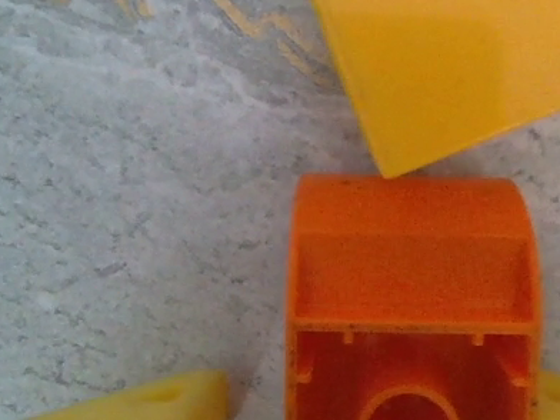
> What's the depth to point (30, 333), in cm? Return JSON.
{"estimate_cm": 9.9}
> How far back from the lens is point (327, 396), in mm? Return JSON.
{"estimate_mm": 79}
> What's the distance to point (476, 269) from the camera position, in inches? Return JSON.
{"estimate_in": 2.6}
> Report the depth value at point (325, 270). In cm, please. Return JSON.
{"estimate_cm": 6.9}
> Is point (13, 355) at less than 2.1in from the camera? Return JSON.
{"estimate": false}
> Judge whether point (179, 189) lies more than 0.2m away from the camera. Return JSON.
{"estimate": false}
